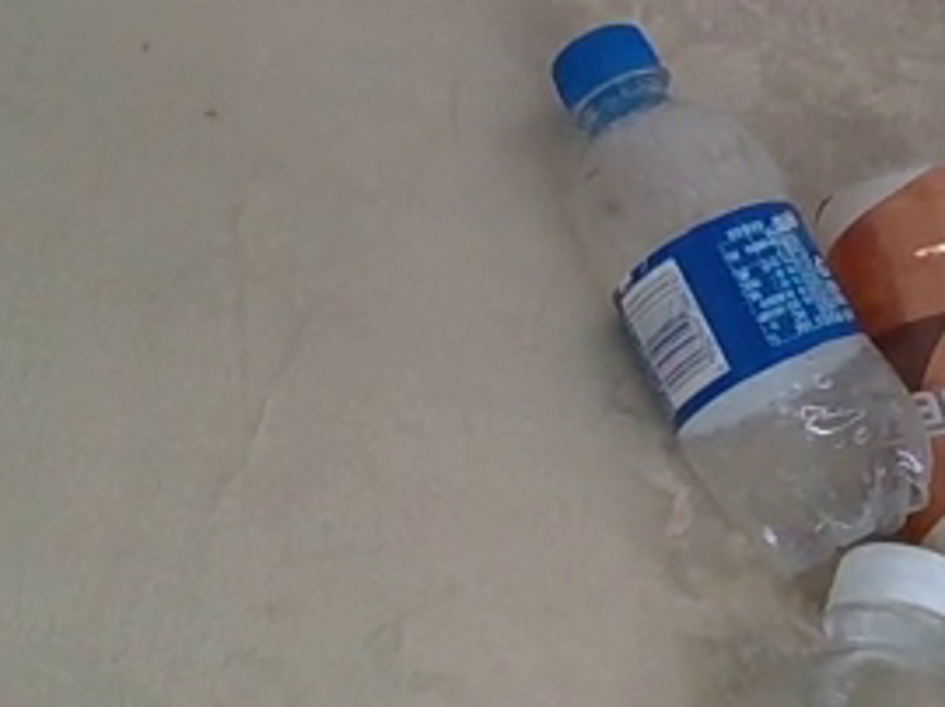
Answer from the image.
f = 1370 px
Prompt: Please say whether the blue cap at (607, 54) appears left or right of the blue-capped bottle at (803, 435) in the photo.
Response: left

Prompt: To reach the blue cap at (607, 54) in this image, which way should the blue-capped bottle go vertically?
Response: up

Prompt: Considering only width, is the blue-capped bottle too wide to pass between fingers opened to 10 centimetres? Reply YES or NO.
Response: NO.

